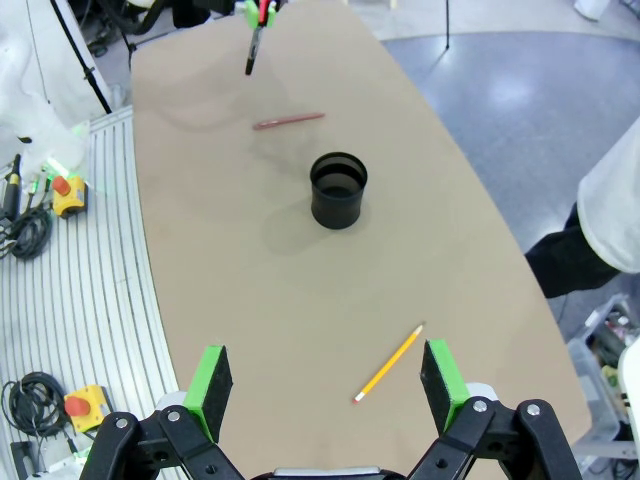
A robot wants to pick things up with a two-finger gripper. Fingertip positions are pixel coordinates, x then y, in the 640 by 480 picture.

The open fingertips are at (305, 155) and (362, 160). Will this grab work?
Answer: No

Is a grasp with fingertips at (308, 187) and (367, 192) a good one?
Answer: Yes

